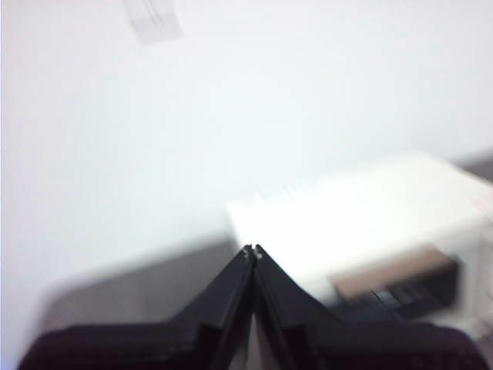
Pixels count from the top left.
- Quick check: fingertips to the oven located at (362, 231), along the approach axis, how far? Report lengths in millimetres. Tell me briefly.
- 290 mm in the pointing direction.
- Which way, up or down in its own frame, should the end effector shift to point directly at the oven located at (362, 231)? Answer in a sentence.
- Go down.
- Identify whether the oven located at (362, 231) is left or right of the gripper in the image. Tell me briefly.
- Confirmed: right.
